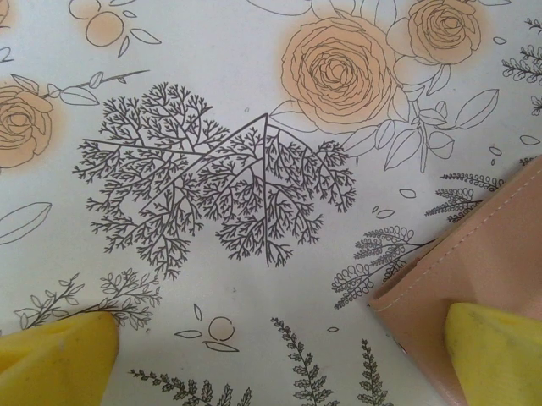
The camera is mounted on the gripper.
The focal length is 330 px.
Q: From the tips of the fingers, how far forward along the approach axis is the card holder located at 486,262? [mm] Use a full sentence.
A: For the fingertips to be even with the card holder located at 486,262, the arm must advance 9 millimetres.
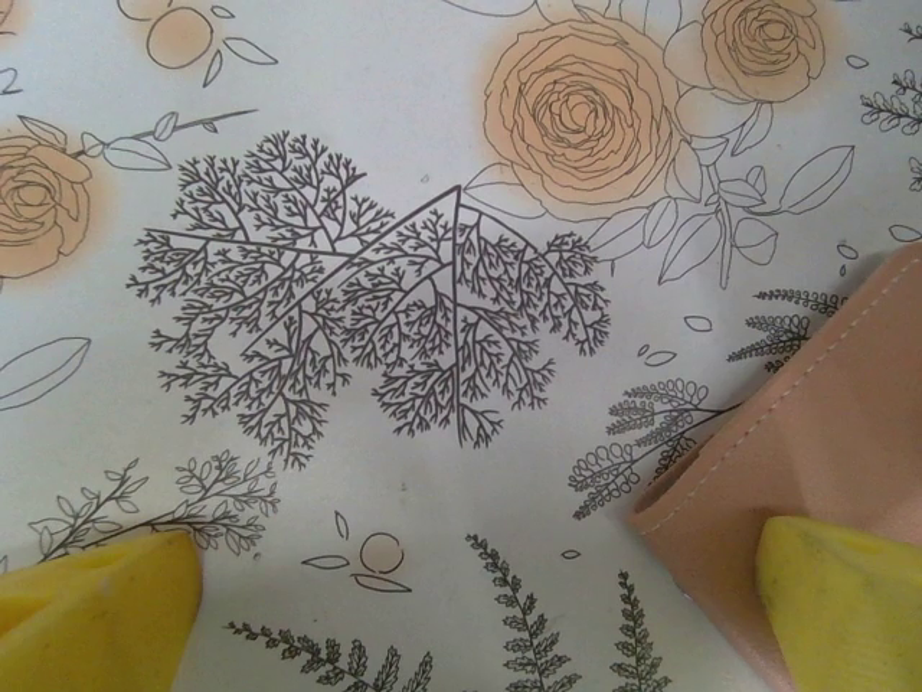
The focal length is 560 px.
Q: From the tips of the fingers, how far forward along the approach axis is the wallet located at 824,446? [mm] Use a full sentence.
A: For the fingertips to be even with the wallet located at 824,446, the arm must advance 9 millimetres.
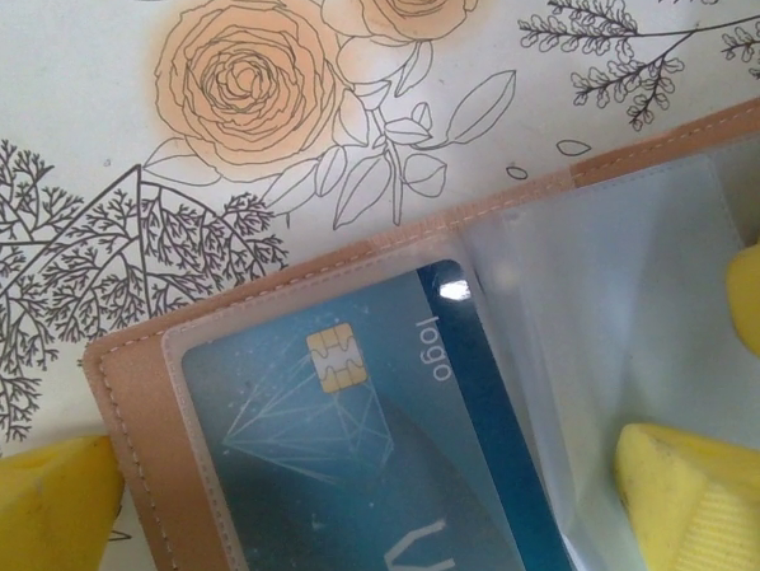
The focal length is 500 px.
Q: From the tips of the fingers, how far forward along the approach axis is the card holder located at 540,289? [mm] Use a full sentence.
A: For the fingertips to be even with the card holder located at 540,289, the arm must advance 16 millimetres.
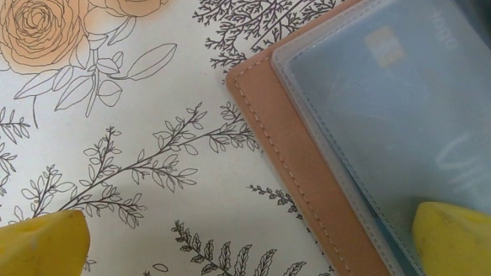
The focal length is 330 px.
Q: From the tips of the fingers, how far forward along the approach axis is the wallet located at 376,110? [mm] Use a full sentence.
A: For the fingertips to be even with the wallet located at 376,110, the arm must advance 18 millimetres.
